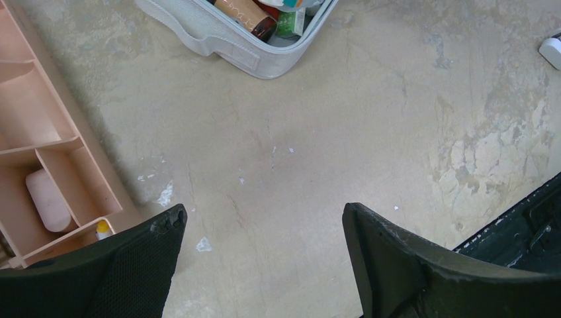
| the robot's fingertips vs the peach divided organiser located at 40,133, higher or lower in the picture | lower |
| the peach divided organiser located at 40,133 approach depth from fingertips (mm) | 120 |
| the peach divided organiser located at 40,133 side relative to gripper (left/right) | left |
